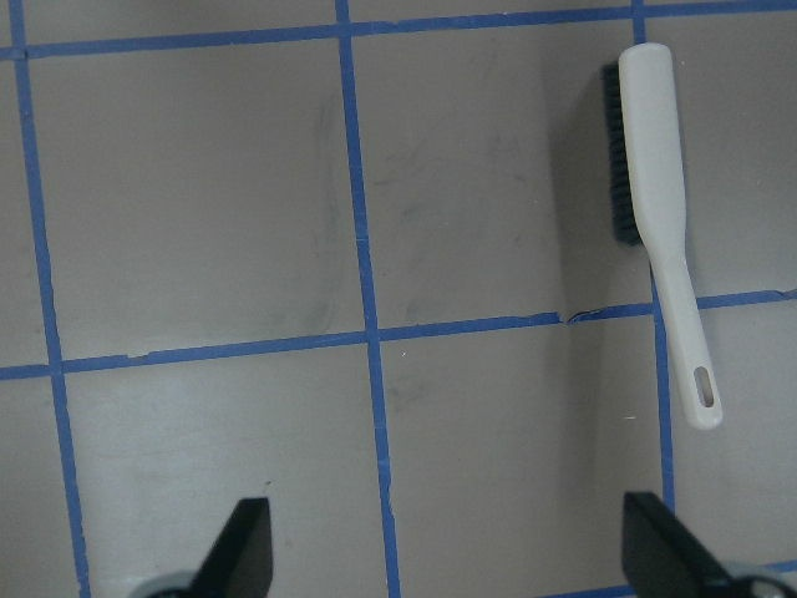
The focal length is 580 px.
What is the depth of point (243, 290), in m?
0.46
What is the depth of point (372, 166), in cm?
45.7
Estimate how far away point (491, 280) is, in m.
0.47
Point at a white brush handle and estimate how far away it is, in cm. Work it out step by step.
Position in the image: (645, 62)
Endpoints: (639, 45), (694, 425)
Apparent size = sqrt((694 - 639)^2 + (425 - 45)^2) = 384 px
True size ≈ 27.4 cm
Distance from the camera = focal length * true size / apparent size = 580 * 27.4 / 384 = 41.4 cm
